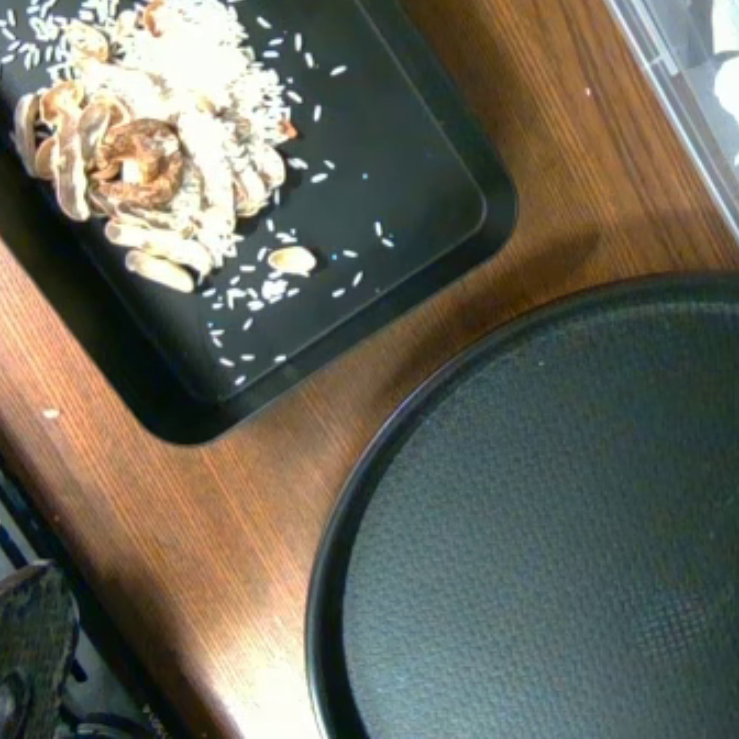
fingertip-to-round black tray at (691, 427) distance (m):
0.279
